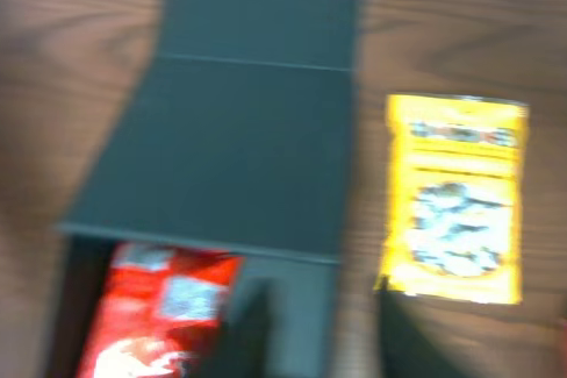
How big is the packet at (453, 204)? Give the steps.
Real size ~ 17.8 cm
Edge pixels: (449, 297), (459, 97)
Size in the image = sqrt((459 - 449)**2 + (297 - 97)**2) = 200 px
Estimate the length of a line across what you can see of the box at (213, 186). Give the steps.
Real size ~ 20.3 cm
Edge pixels: (89, 174), (346, 200)
Size in the image = sqrt((346 - 89)**2 + (200 - 174)**2) = 258 px
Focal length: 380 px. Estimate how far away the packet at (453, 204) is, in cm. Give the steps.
Distance from the camera = focal length * real size / size in the image = 380 * 17.8 / 200 = 33.8 cm
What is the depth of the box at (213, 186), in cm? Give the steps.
Distance from the camera = focal length * real size / size in the image = 380 * 20.3 / 258 = 29.9 cm
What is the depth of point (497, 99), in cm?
34.3
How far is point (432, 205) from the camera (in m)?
0.334
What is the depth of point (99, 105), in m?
0.361
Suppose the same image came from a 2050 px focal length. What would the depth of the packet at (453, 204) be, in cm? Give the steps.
Distance from the camera = focal length * real size / size in the image = 2050 * 17.8 / 200 = 182.4 cm
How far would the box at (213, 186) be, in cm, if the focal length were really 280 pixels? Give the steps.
Distance from the camera = focal length * real size / size in the image = 280 * 20.3 / 258 = 22.0 cm
